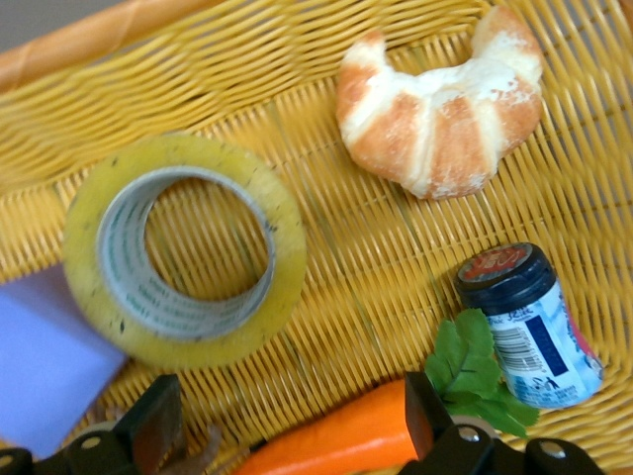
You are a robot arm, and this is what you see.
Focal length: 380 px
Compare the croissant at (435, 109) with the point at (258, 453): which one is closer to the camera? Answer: The croissant at (435, 109) and the point at (258, 453) differ in depth, and the closer of them is the croissant at (435, 109).
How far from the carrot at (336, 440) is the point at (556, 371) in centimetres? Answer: The distance of the point at (556, 371) from the carrot at (336, 440) is about 12.3 cm.
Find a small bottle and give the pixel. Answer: (534, 322)
